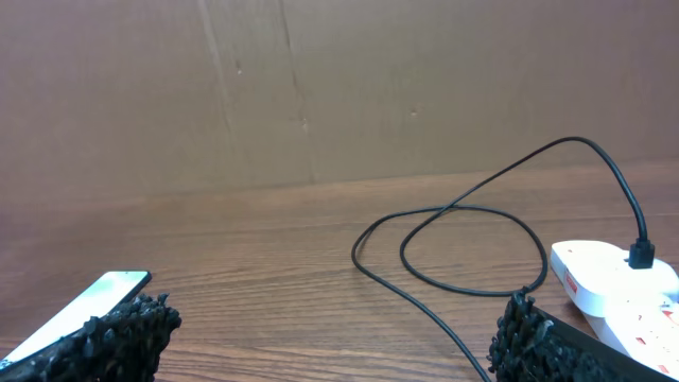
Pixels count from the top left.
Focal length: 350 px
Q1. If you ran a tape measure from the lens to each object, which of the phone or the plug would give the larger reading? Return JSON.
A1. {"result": "the phone"}

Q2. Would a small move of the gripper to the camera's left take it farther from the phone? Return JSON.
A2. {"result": "no"}

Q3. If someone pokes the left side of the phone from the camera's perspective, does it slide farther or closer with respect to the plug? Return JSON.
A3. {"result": "closer"}

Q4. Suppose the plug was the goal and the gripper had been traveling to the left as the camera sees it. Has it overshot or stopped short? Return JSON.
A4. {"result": "overshot"}

